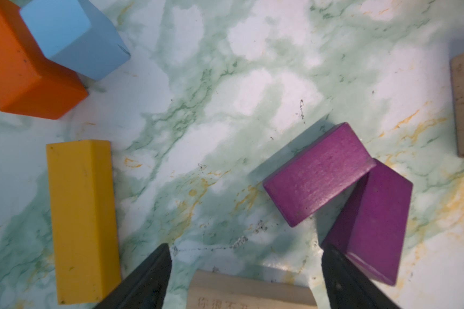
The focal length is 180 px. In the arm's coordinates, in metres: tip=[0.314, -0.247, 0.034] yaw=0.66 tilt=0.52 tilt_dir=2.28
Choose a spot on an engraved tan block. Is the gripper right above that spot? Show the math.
Engraved tan block: at (252, 297)
Going straight down, the gripper lands at: (243, 234)
Gap right in the picture ≈ 0.006 m
Gap up in the picture ≈ -0.028 m
Picture right, in the arm's axes = (cos(yaw), sin(yaw)) = (cos(0.66), sin(0.66)) = (0.790, 0.613)
Picture up, in the arm's axes = (-sin(yaw), cos(yaw)) = (-0.613, 0.790)
Move = gap right * picture right + gap up * picture up = 0.006 * (0.790, 0.613) + (-0.028) * (-0.613, 0.790) = (0.022, -0.018) m
New position = tip + move = (0.314, -0.247) + (0.022, -0.018) = (0.336, -0.265) m
Distance to move = sqrt(0.022^2 + (-0.018)^2) = 0.028 m
Lined up (within 0.02 m)? 0.028 >= 0.02, so no
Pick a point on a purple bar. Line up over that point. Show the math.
Purple bar: at (319, 176)
Going straight down, the gripper lands at: (243, 234)
Gap right in the picture ≈ 0.044 m
Gap up in the picture ≈ 0.037 m
Picture right, in the arm's axes = (cos(yaw), sin(yaw)) = (cos(0.66), sin(0.66)) = (0.790, 0.613)
Picture up, in the arm's axes = (-sin(yaw), cos(yaw)) = (-0.613, 0.790)
Move = gap right * picture right + gap up * picture up = 0.044 * (0.790, 0.613) + 0.037 * (-0.613, 0.790) = (0.012, 0.056) m
New position = tip + move = (0.314, -0.247) + (0.012, 0.056) = (0.326, -0.191) m
Distance to move = sqrt(0.012^2 + 0.056^2) = 0.057 m
Already lined up (within 0.02 m)? 0.057 >= 0.02, so no
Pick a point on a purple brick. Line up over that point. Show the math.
Purple brick: at (368, 219)
Going straight down, the gripper lands at: (243, 234)
Gap right in the picture ≈ 0.069 m
Gap up in the picture ≈ 0.014 m
Picture right, in the arm's axes = (cos(yaw), sin(yaw)) = (cos(0.66), sin(0.66)) = (0.790, 0.613)
Picture up, in the arm's axes = (-sin(yaw), cos(yaw)) = (-0.613, 0.790)
Move = gap right * picture right + gap up * picture up = 0.069 * (0.790, 0.613) + 0.014 * (-0.613, 0.790) = (0.046, 0.053) m
New position = tip + move = (0.314, -0.247) + (0.046, 0.053) = (0.360, -0.194) m
Distance to move = sqrt(0.046^2 + 0.053^2) = 0.070 m
Already lined up (within 0.02 m)? 0.070 >= 0.02, so no
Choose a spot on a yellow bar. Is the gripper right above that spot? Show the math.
Yellow bar: at (82, 219)
Going straight down, the gripper lands at: (243, 234)
Gap right in the picture ≈ -0.096 m
Gap up in the picture ≈ 0.014 m
Picture right, in the arm's axes = (cos(yaw), sin(yaw)) = (cos(0.66), sin(0.66)) = (0.790, 0.613)
Picture up, in the arm's axes = (-sin(yaw), cos(yaw)) = (-0.613, 0.790)
Move = gap right * picture right + gap up * picture up = -0.096 * (0.790, 0.613) + 0.014 * (-0.613, 0.790) = (-0.084, -0.048) m
New position = tip + move = (0.314, -0.247) + (-0.084, -0.048) = (0.230, -0.295) m
Distance to move = sqrt((-0.084)^2 + (-0.048)^2) = 0.097 m
Lined up (within 0.02 m)? 0.097 >= 0.02, so no
